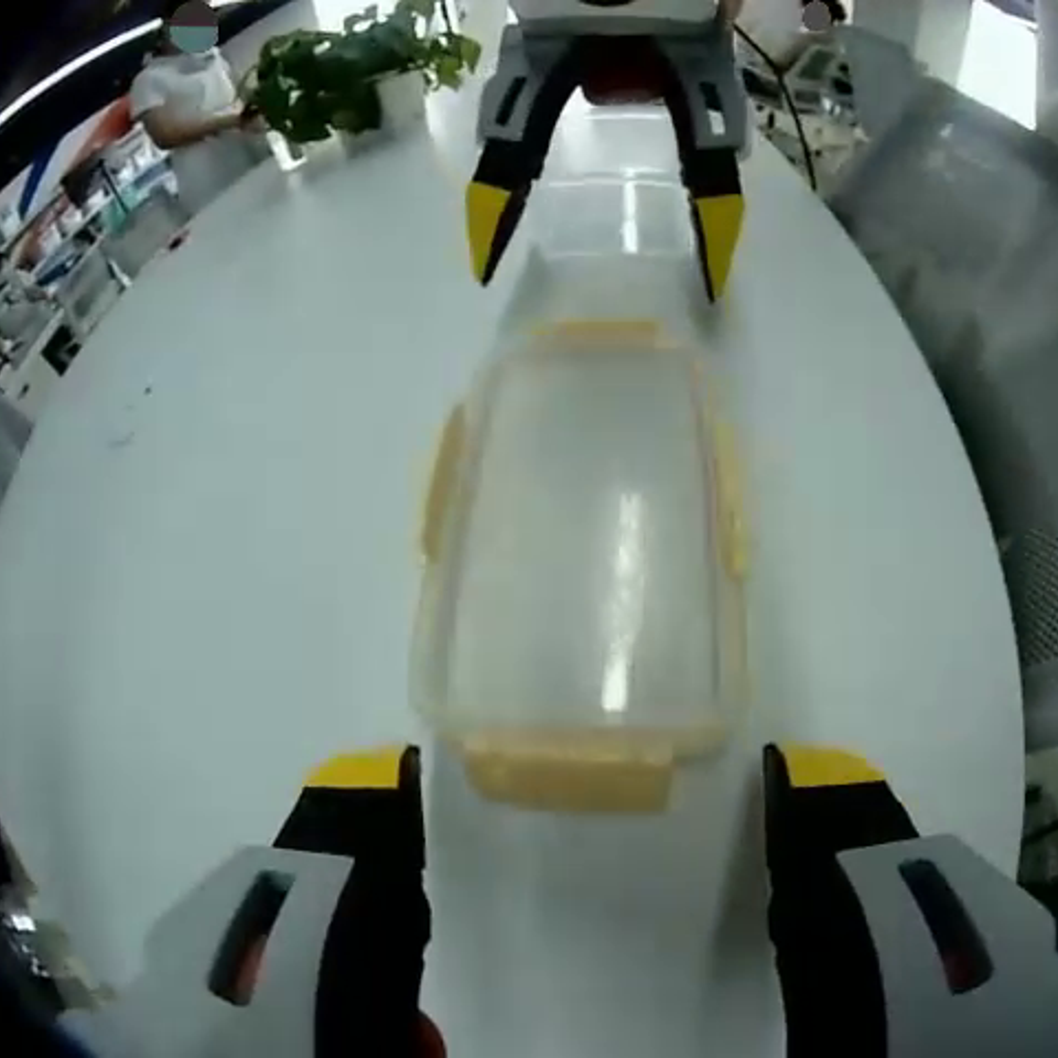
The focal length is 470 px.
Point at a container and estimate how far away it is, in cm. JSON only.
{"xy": [580, 622], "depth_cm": 15.6}
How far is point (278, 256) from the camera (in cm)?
32.5
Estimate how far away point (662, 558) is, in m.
0.165
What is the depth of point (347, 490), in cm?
18.7
